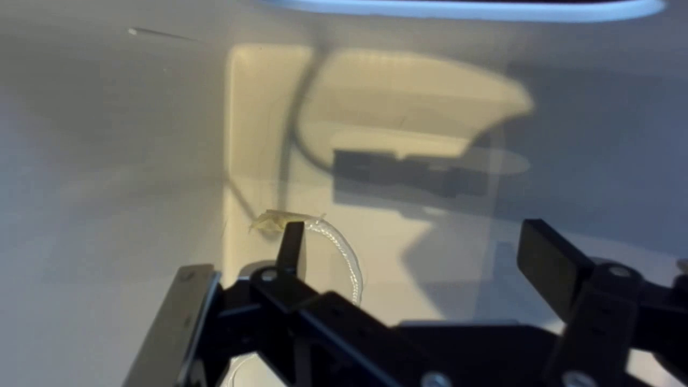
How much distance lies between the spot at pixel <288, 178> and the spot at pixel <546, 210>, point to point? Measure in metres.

Roughly 0.15m in a straight line.

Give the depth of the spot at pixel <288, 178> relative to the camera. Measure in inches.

I'd say 10in.

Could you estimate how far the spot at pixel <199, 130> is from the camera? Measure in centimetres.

Close to 25cm.

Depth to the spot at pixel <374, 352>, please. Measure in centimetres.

I'd say 8cm.

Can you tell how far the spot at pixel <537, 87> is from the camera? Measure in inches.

That's 8in.

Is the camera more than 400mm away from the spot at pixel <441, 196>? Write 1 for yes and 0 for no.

0

